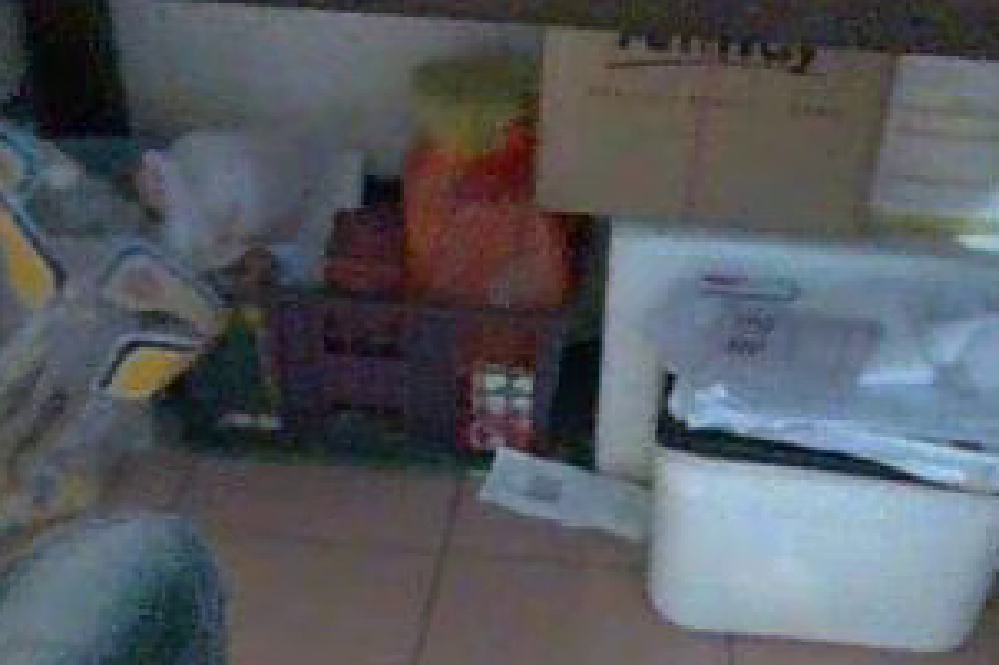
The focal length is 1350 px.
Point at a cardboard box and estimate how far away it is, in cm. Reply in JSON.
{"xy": [663, 124], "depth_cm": 116.5}
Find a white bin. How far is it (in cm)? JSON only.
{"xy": [765, 550], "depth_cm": 113.9}
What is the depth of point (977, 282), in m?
1.201
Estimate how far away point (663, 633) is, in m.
1.210
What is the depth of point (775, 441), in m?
1.057
